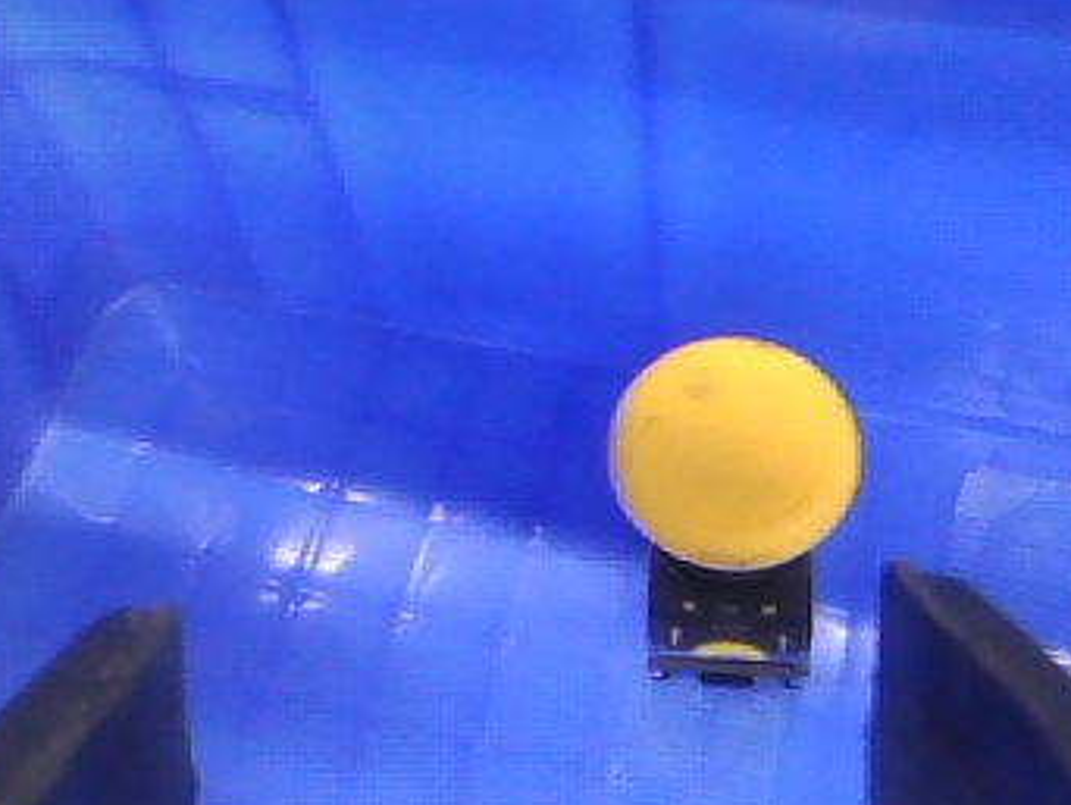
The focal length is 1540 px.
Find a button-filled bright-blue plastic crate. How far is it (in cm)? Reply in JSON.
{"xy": [136, 129], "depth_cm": 30.6}
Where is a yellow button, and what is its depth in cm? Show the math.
Pixel: (734, 430)
Endpoints: (612, 454), (859, 454)
Apparent span = 859 − 612 = 247 px
True span ≈ 3.8 cm
Depth = focal length × true span ÷ apparent span = 1540 × 3.8 ÷ 247 = 23.7 cm
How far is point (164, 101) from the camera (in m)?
0.30
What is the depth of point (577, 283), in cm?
30.9
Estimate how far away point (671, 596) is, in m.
0.27
